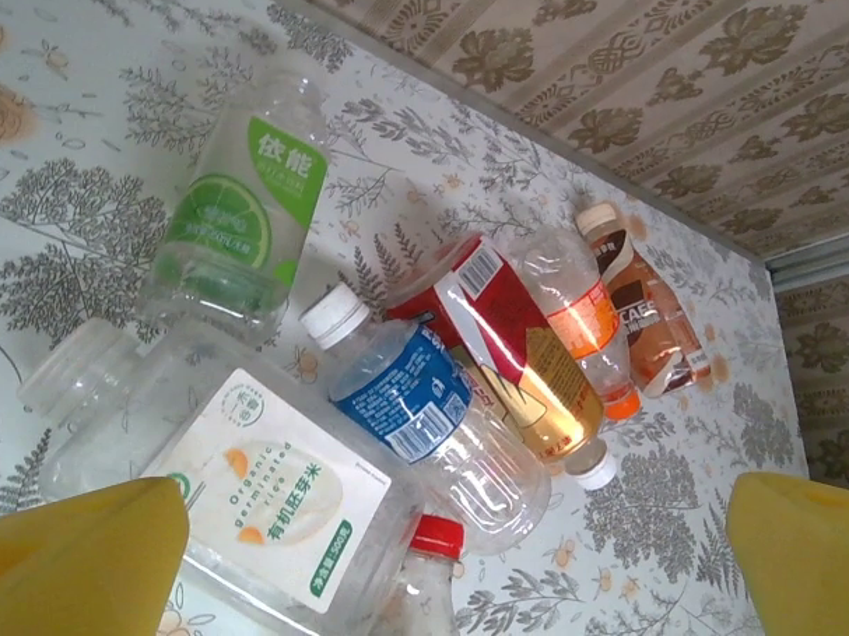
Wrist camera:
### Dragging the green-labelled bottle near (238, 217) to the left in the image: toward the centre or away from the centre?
away from the centre

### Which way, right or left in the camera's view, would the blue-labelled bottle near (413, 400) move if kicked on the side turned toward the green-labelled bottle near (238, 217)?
right

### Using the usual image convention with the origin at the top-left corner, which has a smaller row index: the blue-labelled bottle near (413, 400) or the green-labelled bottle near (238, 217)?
the green-labelled bottle

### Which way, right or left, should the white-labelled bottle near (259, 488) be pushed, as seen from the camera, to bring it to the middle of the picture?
right

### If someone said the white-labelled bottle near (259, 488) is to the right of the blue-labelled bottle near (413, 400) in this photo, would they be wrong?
yes

